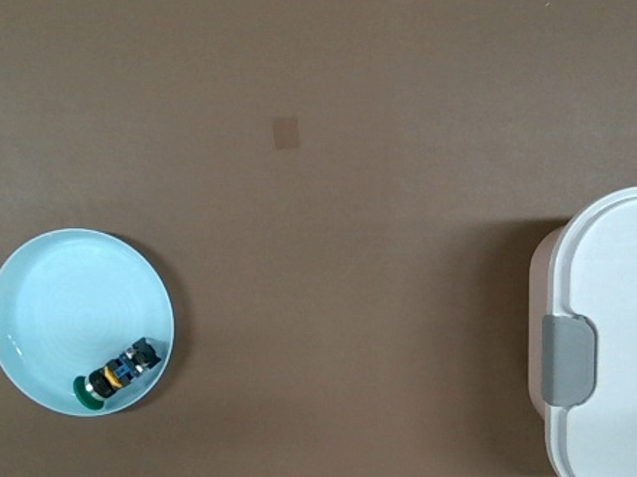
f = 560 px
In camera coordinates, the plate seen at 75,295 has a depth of 55.4 cm.
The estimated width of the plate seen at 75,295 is 18.6 cm.
